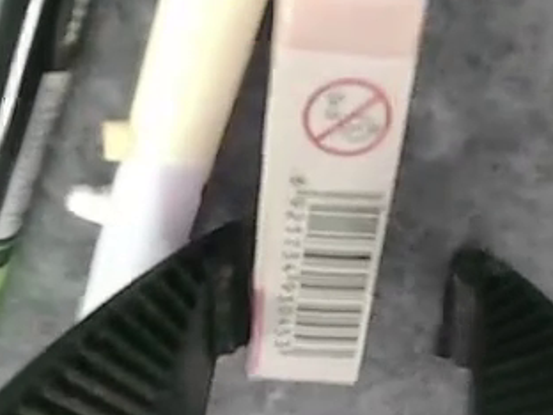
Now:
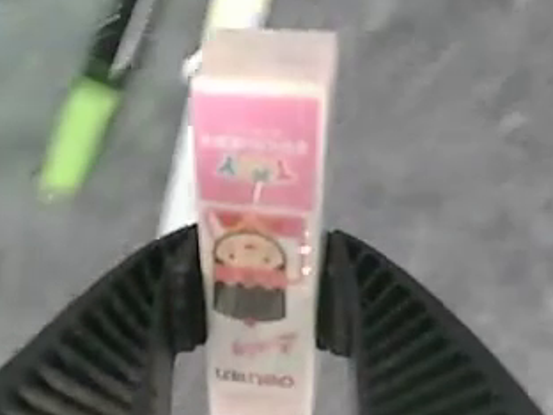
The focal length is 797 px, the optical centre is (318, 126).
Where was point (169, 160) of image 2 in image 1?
hidden
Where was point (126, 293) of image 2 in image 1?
on the gripper
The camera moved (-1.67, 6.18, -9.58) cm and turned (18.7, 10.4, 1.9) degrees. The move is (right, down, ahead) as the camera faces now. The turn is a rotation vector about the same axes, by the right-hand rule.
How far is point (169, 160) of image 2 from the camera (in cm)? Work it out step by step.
Same point in image 1: hidden, so can't triangulate
Depth ≈ 20.1 cm
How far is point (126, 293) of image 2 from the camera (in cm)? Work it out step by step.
Same point in image 1: it moves with the camera, so can't triangulate
Depth ≈ 11.0 cm
